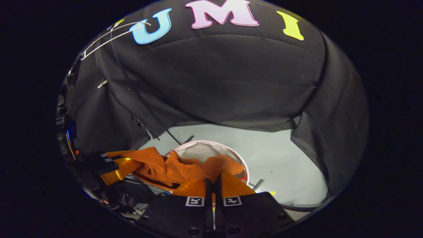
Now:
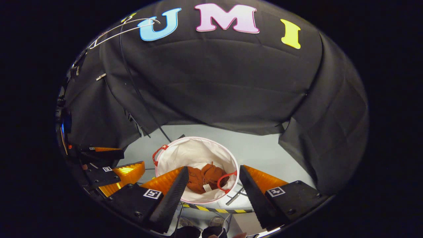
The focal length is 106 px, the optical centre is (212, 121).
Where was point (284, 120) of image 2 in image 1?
[295, 115]
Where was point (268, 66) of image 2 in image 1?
[273, 60]
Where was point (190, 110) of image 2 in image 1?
[197, 110]
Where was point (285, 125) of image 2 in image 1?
[296, 120]
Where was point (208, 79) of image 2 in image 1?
[211, 77]
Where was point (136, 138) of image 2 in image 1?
[145, 141]
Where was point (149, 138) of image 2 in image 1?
[158, 140]
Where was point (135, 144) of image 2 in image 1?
[146, 147]
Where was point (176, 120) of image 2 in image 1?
[185, 121]
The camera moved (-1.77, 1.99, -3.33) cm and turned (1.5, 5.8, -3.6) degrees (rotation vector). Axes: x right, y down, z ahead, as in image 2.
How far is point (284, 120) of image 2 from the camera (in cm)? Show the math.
Match in image 1: (295, 115)
Lens distortion: too large to triangulate
Estimated depth ≈ 102.0 cm
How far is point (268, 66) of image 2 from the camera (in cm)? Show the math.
Match in image 1: (273, 60)
Lens distortion: too large to triangulate
Estimated depth ≈ 54.8 cm
